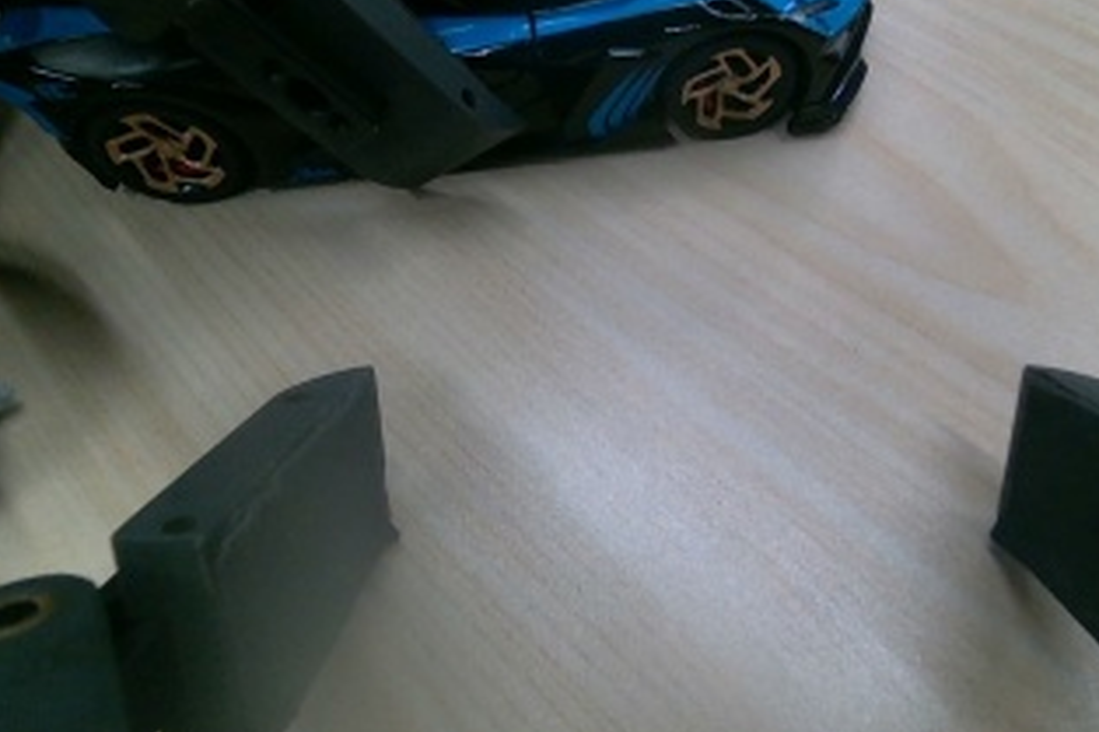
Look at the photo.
Input: Say the gold-spoked wheel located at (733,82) is blown rightward. Does it drift toward the middle or the edge of the image?
Output: the edge
Input: Would someone who claims the gold-spoked wheel lies right of the image centre be mistaken?
Output: no
